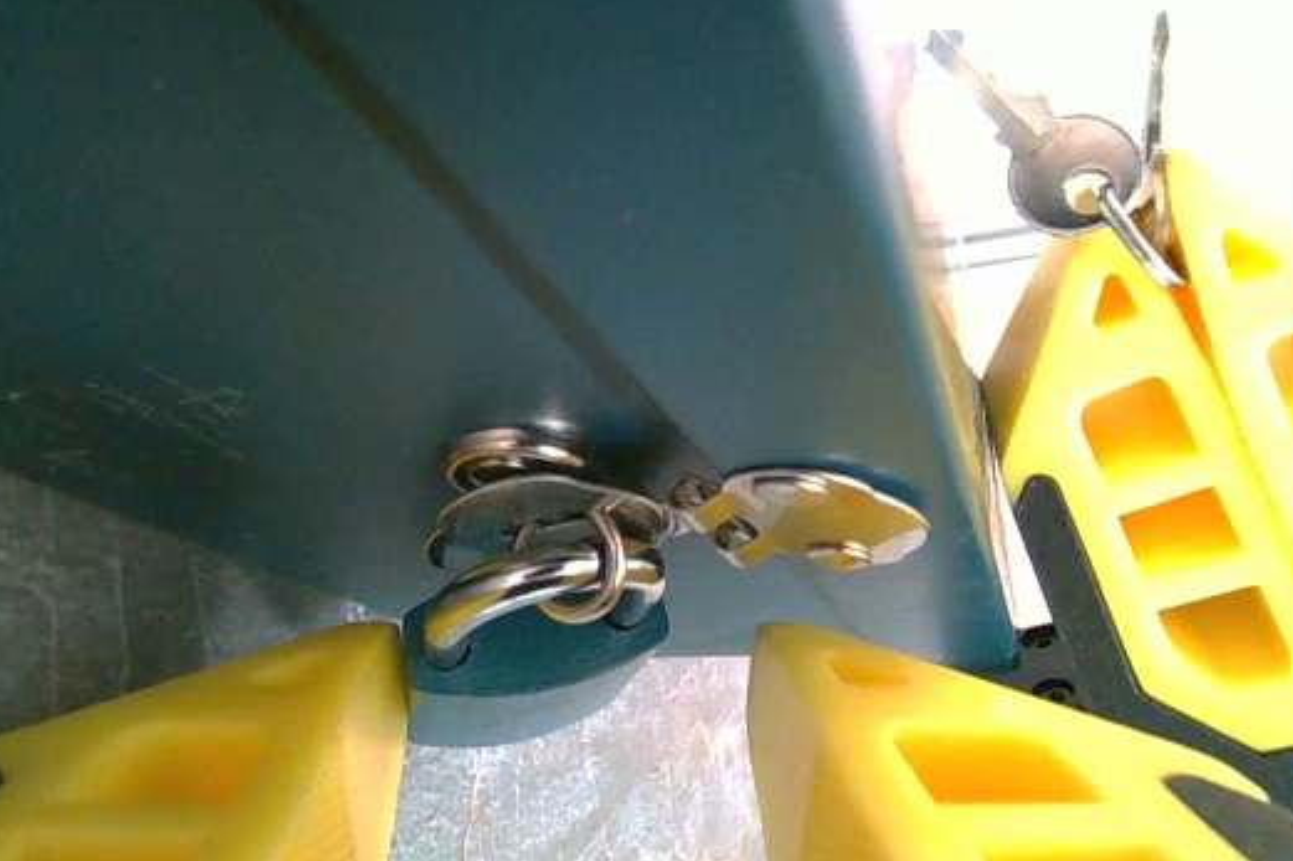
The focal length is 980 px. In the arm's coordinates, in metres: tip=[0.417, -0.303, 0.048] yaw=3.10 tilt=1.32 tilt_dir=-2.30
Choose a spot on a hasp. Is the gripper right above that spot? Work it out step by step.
Hasp: pixel (810, 517)
Spot straight below the gripper: (576, 671)
Offset right in the image ≈ -0.007 m, ignoring height (the point only appears right of the landing spot because of the viewpoint)
Offset up in the image ≈ 0.012 m
Image right, in the arm's axes = (cos(yaw), sin(yaw)) = (cos(3.10), sin(3.10)) = (-0.999, 0.042)
Image up, in the arm's axes = (-sin(yaw), cos(yaw)) = (-0.042, -0.999)
Move = offset right · image right + offset up · image up = -0.007 · (-0.999, 0.042) + 0.012 · (-0.042, -0.999) = (0.006, -0.012) m
Target = tip + move = (0.417, -0.303) + (0.006, -0.012) = (0.423, -0.315) m
Length of the move = √(0.006² + (-0.012)²) = 0.013 m
Lined up (within 0.02 m)? 0.013 < 0.02, so yes
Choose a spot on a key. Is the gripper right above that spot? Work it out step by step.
Key: pixel (1073, 174)
Spot straight below the gripper: (576, 671)
Offset right in the image ≈ 0.022 m
Offset up in the image ≈ 0.054 m
Image right, in the arm's axes = (cos(yaw), sin(yaw)) = (cos(3.10), sin(3.10)) = (-0.999, 0.042)
Image up, in the arm's axes = (-sin(yaw), cos(yaw)) = (-0.042, -0.999)
Move = offset right · image right + offset up · image up = 0.022 · (-0.999, 0.042) + 0.054 · (-0.042, -0.999) = (-0.024, -0.053) m
Target = tip + move = (0.417, -0.303) + (-0.024, -0.053) = (0.393, -0.356) m
Length of the move = √((-0.024)² + (-0.053)²) = 0.058 m
Lined up (within 0.02 m)? 0.058 ≥ 0.02, so no
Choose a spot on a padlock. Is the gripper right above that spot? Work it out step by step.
Padlock: pixel (524, 586)
Spot straight below the gripper: (576, 671)
Offset right in the image ≈ -0.019 m
Offset up in the image ≈ 0.005 m
Image right, in the arm's axes = (cos(yaw), sin(yaw)) = (cos(3.10), sin(3.10)) = (-0.999, 0.042)
Image up, in the arm's axes = (-sin(yaw), cos(yaw)) = (-0.042, -0.999)
Move = offset right · image right + offset up · image up = -0.019 · (-0.999, 0.042) + 0.005 · (-0.042, -0.999) = (0.019, -0.006) m
Target = tip + move = (0.417, -0.303) + (0.019, -0.006) = (0.436, -0.309) m
Length of the move = √(0.019² + (-0.006)²) = 0.01992 m
Lined up (within 0.02 m)? 0.01992 < 0.02, so yes
